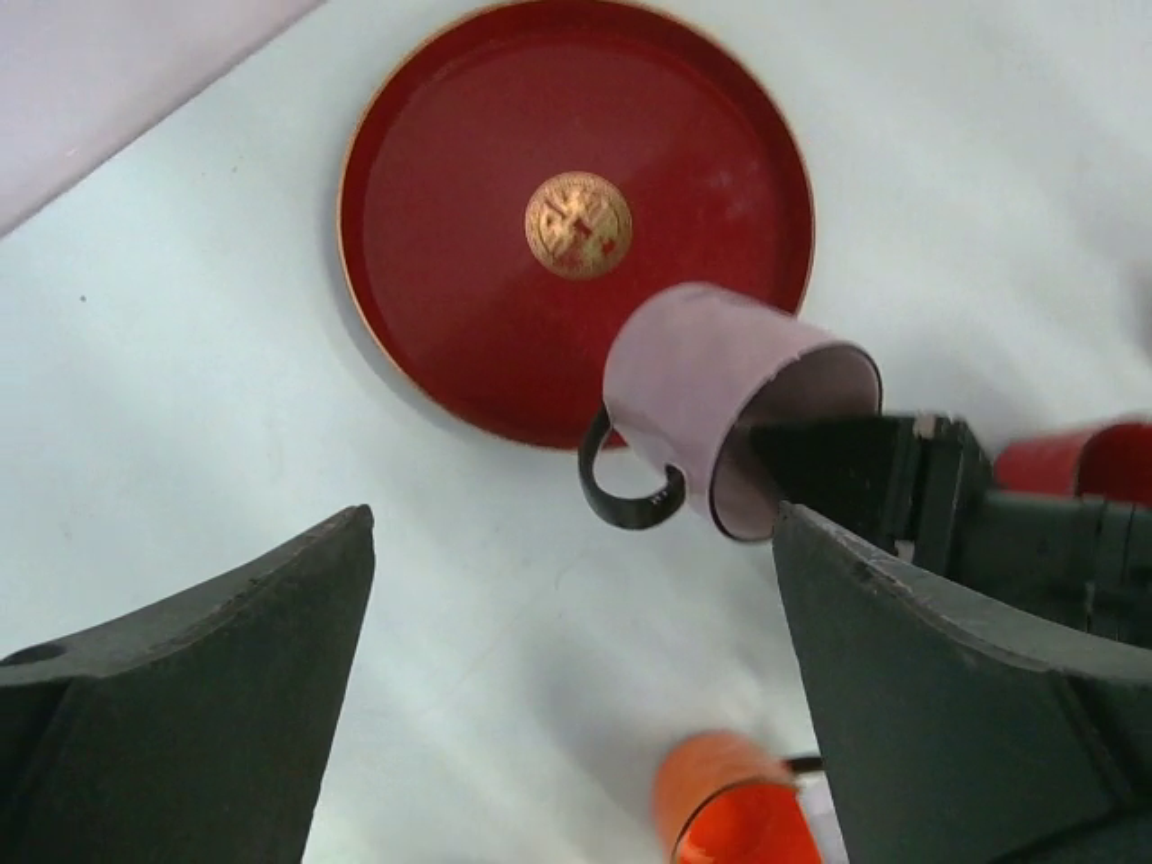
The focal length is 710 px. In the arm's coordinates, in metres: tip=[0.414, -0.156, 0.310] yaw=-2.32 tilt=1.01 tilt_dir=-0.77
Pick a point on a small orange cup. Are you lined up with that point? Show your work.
Small orange cup: at (706, 778)
Where the gripper would land if lowered vertically: (564, 524)
Gap right in the picture ≈ 0.076 m
Gap up in the picture ≈ -0.136 m
Picture right, in the arm's axes = (cos(yaw), sin(yaw)) = (cos(-2.32), sin(-2.32)) = (-0.681, -0.732)
Picture up, in the arm's axes = (-sin(yaw), cos(yaw)) = (0.732, -0.681)
Move = gap right * picture right + gap up * picture up = 0.076 * (-0.681, -0.732) + (-0.136) * (0.732, -0.681) = (-0.151, 0.037) m
Goal = tip + move = (0.414, -0.156) + (-0.151, 0.037) = (0.263, -0.119) m
Distance to move = sqrt((-0.151)^2 + 0.037^2) = 0.155 m
Lined up (within 0.02 m)? 0.155 >= 0.02, so no
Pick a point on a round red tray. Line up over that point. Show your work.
Round red tray: at (566, 161)
Where the gripper would land if lowered vertically: (564, 524)
Gap right in the picture ≈ 0.001 m
Gap up in the picture ≈ 0.238 m
Picture right, in the arm's axes = (cos(yaw), sin(yaw)) = (cos(-2.32), sin(-2.32)) = (-0.681, -0.732)
Picture up, in the arm's axes = (-sin(yaw), cos(yaw)) = (0.732, -0.681)
Move = gap right * picture right + gap up * picture up = 0.001 * (-0.681, -0.732) + 0.238 * (0.732, -0.681) = (0.174, -0.163) m
Goal = tip + move = (0.414, -0.156) + (0.174, -0.163) = (0.588, -0.319) m
Distance to move = sqrt(0.174^2 + (-0.163)^2) = 0.238 m
Already lined up (within 0.02 m)? 0.238 >= 0.02, so no
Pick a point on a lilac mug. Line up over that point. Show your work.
Lilac mug: at (710, 364)
Where the gripper would land if lowered vertically: (564, 524)
Gap right in the picture ≈ 0.055 m
Gap up in the picture ≈ 0.061 m
Picture right, in the arm's axes = (cos(yaw), sin(yaw)) = (cos(-2.32), sin(-2.32)) = (-0.681, -0.732)
Picture up, in the arm's axes = (-sin(yaw), cos(yaw)) = (0.732, -0.681)
Move = gap right * picture right + gap up * picture up = 0.055 * (-0.681, -0.732) + 0.061 * (0.732, -0.681) = (0.007, -0.082) m
Goal = tip + move = (0.414, -0.156) + (0.007, -0.082) = (0.421, -0.238) m
Distance to move = sqrt(0.007^2 + (-0.082)^2) = 0.082 m
Already lined up (within 0.02 m)? 0.082 >= 0.02, so no
